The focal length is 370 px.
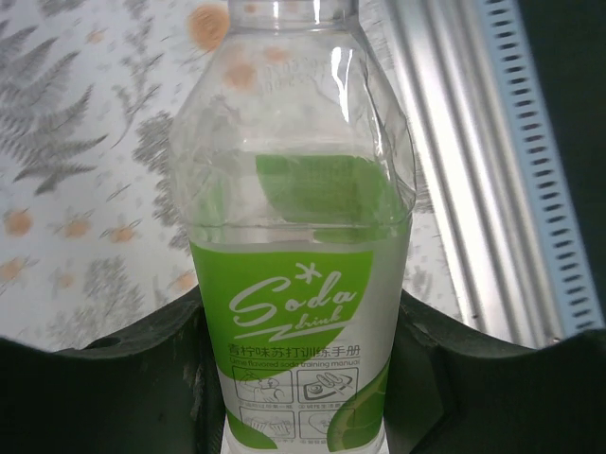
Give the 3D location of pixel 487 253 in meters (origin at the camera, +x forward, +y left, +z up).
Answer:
(0.327, -0.167, -0.023)

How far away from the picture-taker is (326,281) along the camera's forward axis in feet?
0.258

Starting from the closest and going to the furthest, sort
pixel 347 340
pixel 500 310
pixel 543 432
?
1. pixel 543 432
2. pixel 347 340
3. pixel 500 310

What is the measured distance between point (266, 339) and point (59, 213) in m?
0.276

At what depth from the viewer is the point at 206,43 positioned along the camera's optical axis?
0.310 meters

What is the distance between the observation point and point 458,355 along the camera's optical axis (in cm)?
6.1

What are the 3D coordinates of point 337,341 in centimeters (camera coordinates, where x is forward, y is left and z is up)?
(8.7, -0.9, -2.7)

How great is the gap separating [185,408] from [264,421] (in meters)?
0.026

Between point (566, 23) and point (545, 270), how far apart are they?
0.772 feet

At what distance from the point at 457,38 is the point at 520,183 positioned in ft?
0.474

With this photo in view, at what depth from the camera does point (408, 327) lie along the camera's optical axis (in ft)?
0.284

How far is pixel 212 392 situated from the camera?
0.107 metres

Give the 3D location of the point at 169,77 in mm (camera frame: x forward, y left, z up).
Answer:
(305, 107, 125)

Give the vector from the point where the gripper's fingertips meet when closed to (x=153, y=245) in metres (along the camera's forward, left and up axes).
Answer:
(0.147, 0.118, 0.005)

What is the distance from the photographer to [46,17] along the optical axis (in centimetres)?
29.7

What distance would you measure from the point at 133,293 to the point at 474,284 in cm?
28.7

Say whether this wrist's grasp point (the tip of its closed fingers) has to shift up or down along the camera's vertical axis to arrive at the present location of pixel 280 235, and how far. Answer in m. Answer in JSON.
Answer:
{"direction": "up", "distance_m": 0.017}

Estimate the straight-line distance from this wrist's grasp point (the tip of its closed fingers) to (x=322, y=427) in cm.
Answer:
6.0

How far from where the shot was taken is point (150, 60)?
0.998 feet

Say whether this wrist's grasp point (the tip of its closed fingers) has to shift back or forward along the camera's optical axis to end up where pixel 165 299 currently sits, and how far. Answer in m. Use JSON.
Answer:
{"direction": "forward", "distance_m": 0.146}

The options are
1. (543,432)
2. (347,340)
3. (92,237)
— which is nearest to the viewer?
(543,432)

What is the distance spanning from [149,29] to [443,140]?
26.9cm

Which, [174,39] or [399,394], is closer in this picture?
[399,394]

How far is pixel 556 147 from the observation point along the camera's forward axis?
0.340 meters

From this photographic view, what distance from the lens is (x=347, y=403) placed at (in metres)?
0.098

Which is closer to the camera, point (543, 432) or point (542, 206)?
point (543, 432)

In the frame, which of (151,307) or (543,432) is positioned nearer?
(543,432)
